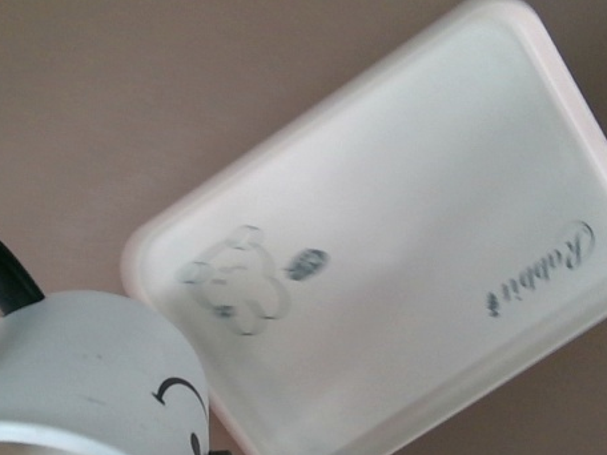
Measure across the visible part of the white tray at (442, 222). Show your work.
Physical size ~ 22.1 cm
Opposite edges: (306, 115), (489, 390)
Apparent size = sqrt((489 - 306)**2 + (390 - 115)**2) = 330 px
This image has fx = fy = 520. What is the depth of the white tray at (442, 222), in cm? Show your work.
Distance = focal length * physical size / apparent size = 520 * 22.1 / 330 = 34.8 cm
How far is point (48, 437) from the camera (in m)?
0.103
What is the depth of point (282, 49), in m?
0.326
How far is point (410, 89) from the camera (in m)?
0.328
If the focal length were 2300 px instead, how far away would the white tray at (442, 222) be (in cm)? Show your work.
Distance = focal length * physical size / apparent size = 2300 * 22.1 / 330 = 154.0 cm
